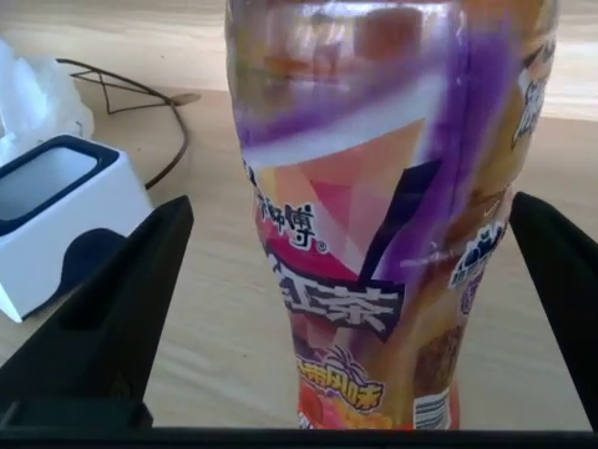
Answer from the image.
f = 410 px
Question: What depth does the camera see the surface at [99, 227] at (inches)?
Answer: 11.0 inches

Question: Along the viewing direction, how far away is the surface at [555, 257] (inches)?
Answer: 3.7 inches

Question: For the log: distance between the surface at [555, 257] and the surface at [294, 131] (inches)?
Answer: 2.8 inches

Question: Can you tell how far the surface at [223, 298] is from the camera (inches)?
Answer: 10.2 inches

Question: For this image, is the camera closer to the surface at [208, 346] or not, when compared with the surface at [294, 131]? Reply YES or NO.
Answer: NO

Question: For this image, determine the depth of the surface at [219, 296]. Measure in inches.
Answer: 10.3 inches

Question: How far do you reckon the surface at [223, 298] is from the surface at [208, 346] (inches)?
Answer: 1.4 inches

